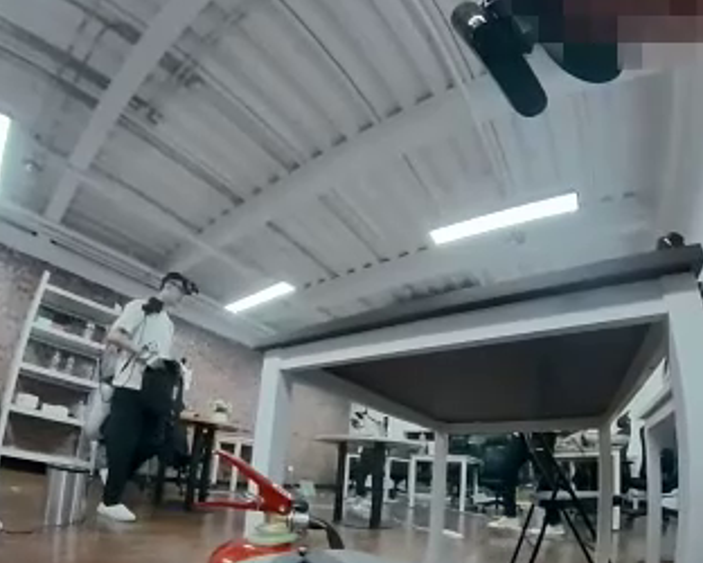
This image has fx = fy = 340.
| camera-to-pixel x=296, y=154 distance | 3.12 m |
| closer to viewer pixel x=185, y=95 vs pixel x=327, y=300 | pixel x=185, y=95 |
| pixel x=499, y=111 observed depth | 2.32 m |
